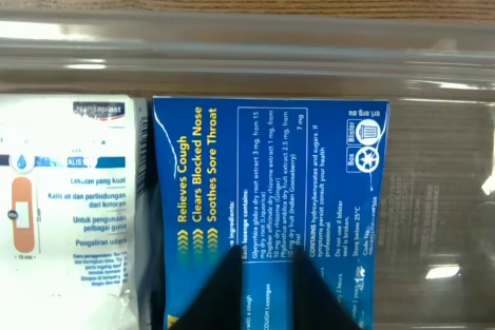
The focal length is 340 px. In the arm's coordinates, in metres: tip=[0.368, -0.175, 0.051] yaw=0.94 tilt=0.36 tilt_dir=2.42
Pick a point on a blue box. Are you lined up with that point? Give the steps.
Blue box: pixel (270, 162)
Spot straight below the gripper: (265, 232)
Offset right in the picture ≈ 0.001 m
Offset up in the picture ≈ 0.023 m
Picture right, in the arm's axes = (cos(yaw), sin(yaw)) = (cos(0.94), sin(0.94)) = (0.590, 0.808)
Picture up, in the arm's axes = (-sin(yaw), cos(yaw)) = (-0.808, 0.590)
Move = offset right * picture right + offset up * picture up = 0.001 * (0.590, 0.808) + 0.023 * (-0.808, 0.590) = (-0.018, 0.014) m
New position = tip + move = (0.368, -0.175) + (-0.018, 0.014) = (0.350, -0.161) m
Distance to move = sqrt((-0.018)^2 + 0.014^2) = 0.023 m
Lined up (within 0.02 m)? 0.023 >= 0.02, so no
